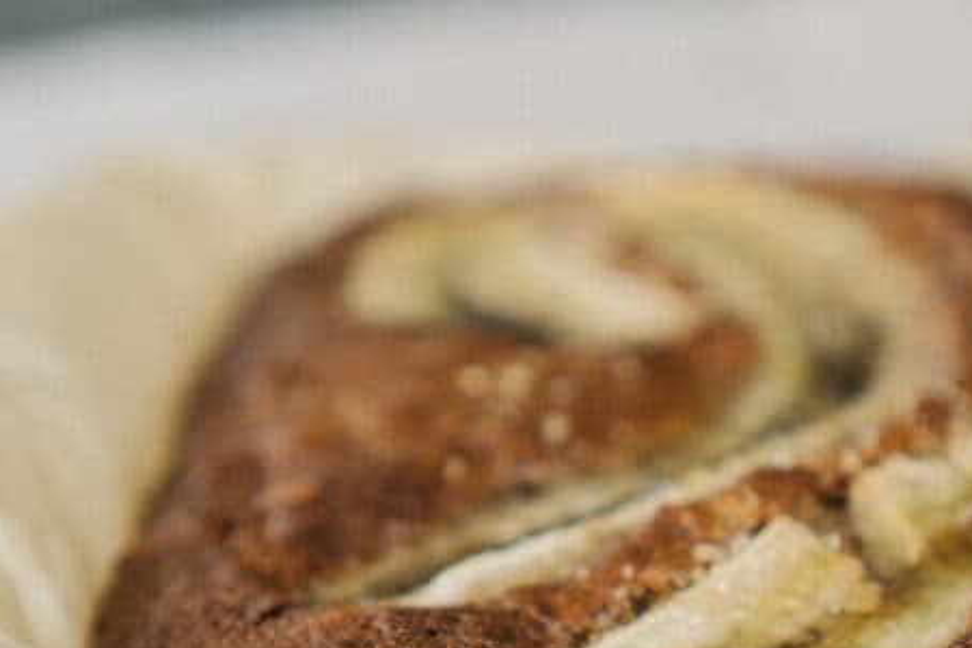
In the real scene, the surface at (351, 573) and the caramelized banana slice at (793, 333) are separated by 0.072 m, point to point.
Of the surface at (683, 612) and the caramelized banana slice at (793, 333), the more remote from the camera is the caramelized banana slice at (793, 333).
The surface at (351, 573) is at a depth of 0.307 m.
